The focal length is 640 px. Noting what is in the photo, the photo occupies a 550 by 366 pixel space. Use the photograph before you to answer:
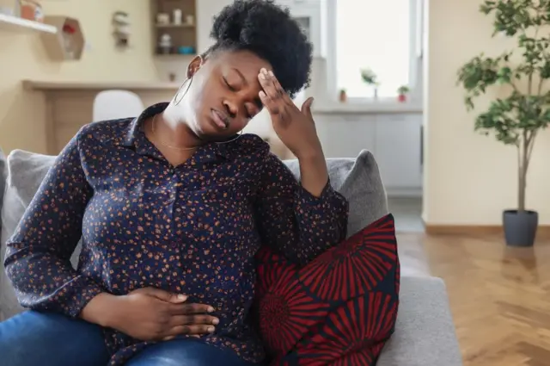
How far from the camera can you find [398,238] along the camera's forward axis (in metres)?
4.39

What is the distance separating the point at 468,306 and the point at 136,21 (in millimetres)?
4619

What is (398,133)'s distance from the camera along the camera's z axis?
6.23 metres

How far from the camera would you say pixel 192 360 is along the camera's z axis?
100 cm

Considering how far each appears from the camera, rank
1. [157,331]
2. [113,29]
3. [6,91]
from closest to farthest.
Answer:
[157,331] < [6,91] < [113,29]

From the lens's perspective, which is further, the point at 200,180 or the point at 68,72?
the point at 68,72

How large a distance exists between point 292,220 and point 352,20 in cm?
561

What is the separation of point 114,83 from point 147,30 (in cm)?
262

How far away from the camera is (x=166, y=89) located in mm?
4352

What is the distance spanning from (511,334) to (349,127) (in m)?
3.89

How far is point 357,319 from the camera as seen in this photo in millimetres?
1075

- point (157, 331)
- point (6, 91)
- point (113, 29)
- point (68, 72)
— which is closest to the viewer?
point (157, 331)

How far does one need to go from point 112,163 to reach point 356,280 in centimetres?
49

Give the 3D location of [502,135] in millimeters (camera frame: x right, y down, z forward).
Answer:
(1381, -287, 3877)

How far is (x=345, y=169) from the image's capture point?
1359 millimetres

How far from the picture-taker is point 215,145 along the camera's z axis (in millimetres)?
1200

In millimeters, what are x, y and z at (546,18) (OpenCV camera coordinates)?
(1595, -966, 3754)

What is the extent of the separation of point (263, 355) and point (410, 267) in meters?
2.59

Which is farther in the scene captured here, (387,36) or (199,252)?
(387,36)

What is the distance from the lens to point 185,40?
22.5 feet

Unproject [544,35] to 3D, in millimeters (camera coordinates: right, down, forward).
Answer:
(1773, -967, 4199)

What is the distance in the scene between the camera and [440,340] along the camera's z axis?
1.00 metres

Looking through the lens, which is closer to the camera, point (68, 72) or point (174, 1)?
point (68, 72)
